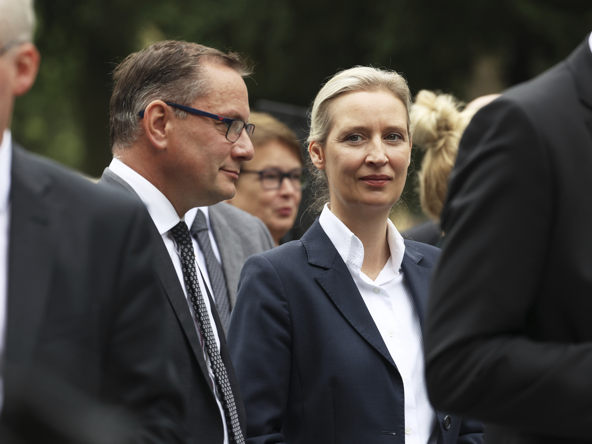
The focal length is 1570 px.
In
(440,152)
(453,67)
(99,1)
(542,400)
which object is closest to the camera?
(542,400)

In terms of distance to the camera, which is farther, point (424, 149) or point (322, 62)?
point (322, 62)

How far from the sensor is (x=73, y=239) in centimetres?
316

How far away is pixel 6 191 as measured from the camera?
3145 mm

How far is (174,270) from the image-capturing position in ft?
16.7

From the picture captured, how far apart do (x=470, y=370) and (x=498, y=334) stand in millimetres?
100

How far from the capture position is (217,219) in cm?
755

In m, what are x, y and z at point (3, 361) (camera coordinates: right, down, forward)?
(-0.54, 0.26, 2.89)

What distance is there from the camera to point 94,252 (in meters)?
3.20

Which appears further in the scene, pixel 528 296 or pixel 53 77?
pixel 53 77

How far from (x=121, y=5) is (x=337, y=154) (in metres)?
21.4

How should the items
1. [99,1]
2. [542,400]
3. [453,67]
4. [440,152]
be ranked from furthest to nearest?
[99,1] > [453,67] > [440,152] > [542,400]

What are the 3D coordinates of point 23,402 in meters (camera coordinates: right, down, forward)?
(-0.43, 0.29, 2.50)

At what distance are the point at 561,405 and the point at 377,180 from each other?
3.02 meters

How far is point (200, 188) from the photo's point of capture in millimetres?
5950

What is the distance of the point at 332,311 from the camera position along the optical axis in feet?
17.4

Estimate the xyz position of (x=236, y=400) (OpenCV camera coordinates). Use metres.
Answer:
(-0.19, 0.58, 5.08)

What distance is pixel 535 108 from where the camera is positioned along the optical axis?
3.15 metres

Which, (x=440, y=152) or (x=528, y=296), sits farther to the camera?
(x=440, y=152)

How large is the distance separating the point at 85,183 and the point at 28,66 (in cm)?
31

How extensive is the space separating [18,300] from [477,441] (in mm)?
2922

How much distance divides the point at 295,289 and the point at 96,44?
932 inches

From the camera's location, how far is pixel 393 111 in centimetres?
604
